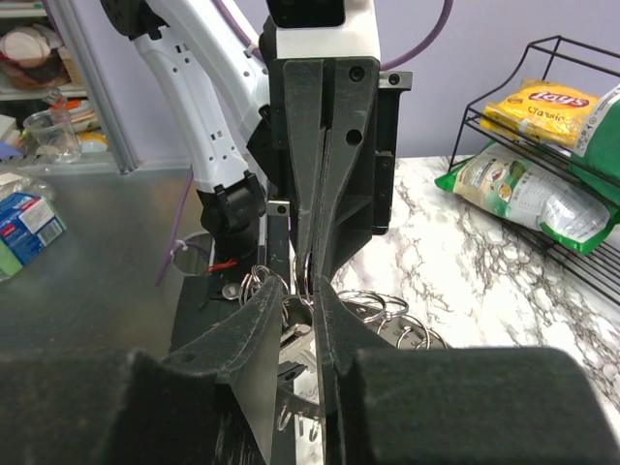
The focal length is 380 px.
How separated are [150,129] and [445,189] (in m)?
0.588

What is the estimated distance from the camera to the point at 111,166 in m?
0.801

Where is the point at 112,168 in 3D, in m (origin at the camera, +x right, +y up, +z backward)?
(-0.422, 0.141, -0.798)

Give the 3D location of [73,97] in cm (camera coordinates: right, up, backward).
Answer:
(-126.6, 72.6, -198.7)

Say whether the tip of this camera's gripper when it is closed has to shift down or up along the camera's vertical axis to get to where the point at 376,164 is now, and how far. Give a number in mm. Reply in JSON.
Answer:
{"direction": "up", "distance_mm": 60}

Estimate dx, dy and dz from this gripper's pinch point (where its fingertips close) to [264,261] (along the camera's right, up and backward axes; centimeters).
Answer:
(-7.1, -2.3, -46.6)

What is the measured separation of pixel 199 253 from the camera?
0.624m

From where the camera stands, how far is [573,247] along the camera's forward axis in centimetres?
52.8

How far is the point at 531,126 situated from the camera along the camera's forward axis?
0.540 m

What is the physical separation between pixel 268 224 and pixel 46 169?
51.8 centimetres

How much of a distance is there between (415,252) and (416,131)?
1.032 feet

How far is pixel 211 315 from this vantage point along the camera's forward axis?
1.752 feet

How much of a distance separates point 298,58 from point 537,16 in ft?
2.239

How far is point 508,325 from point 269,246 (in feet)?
1.233

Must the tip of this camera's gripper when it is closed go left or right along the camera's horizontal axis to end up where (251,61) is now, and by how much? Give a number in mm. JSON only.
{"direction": "left", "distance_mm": 50}

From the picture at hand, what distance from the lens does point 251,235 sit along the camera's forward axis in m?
0.592

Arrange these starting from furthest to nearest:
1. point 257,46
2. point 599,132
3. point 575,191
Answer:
point 575,191 > point 599,132 > point 257,46

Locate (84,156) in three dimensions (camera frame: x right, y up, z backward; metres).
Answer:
(-0.502, 0.172, -0.829)

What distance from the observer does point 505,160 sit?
0.624 metres

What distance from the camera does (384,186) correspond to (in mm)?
224

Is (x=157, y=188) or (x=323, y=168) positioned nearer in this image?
(x=323, y=168)

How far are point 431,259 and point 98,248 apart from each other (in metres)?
0.550

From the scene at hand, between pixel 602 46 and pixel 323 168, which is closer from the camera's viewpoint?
pixel 323 168

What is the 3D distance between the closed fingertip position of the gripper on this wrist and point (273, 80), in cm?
12.2

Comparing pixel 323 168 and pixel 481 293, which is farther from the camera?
pixel 481 293

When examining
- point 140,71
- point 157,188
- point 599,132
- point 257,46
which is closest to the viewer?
point 257,46

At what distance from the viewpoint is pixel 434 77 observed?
72.7cm
